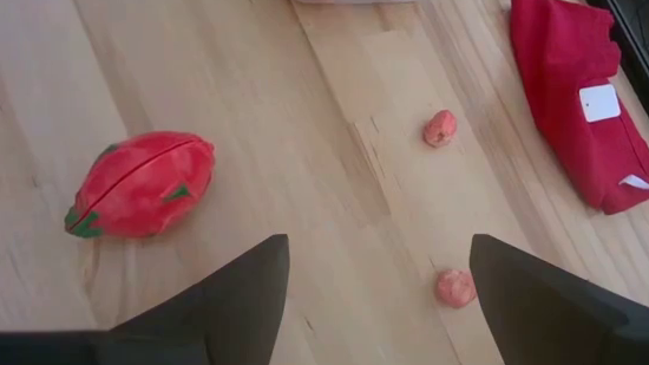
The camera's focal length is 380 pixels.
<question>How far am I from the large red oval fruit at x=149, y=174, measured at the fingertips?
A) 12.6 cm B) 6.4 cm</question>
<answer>A) 12.6 cm</answer>
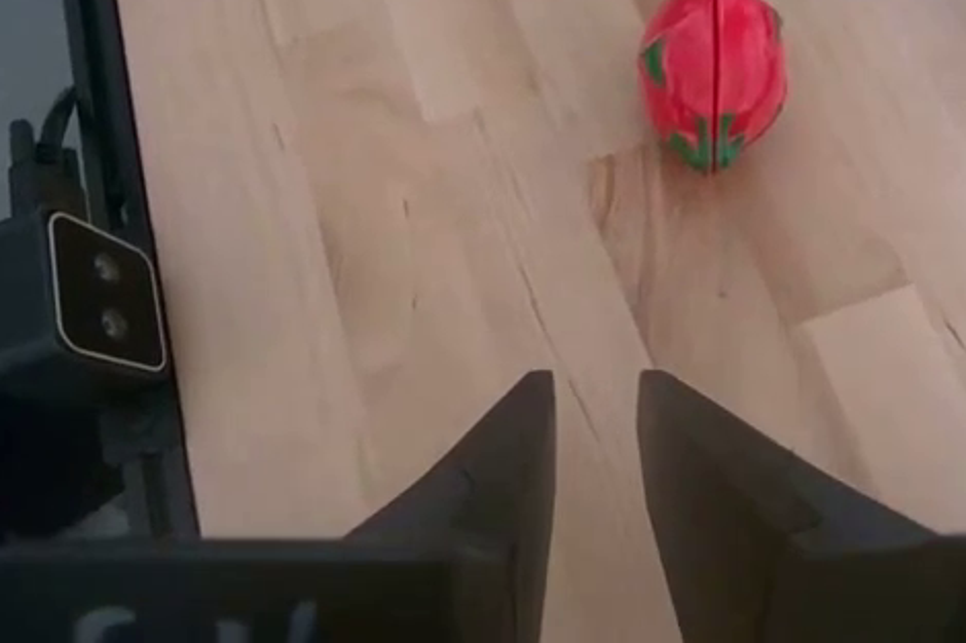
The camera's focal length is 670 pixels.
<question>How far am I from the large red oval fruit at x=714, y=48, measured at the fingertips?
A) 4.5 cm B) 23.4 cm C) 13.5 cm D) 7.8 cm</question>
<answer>C) 13.5 cm</answer>
